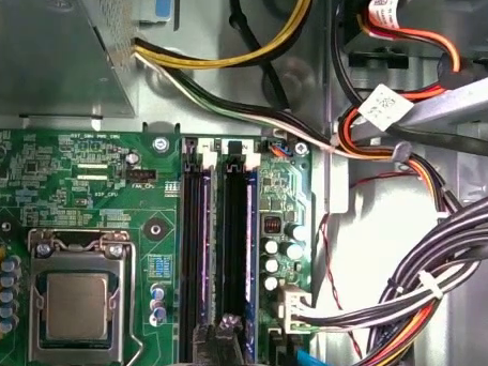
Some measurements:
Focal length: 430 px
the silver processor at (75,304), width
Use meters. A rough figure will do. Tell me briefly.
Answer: The estimated width of the silver processor at (75,304) is 0.03 m.
